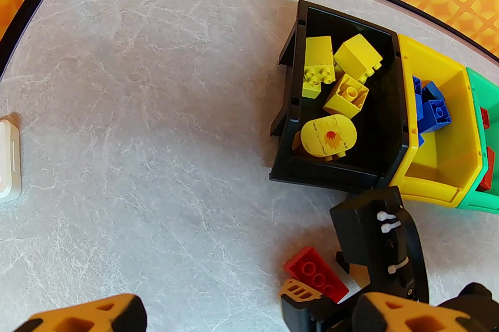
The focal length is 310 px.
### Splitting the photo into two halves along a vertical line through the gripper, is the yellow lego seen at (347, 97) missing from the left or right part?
Left

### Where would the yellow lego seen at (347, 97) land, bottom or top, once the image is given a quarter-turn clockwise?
Bottom

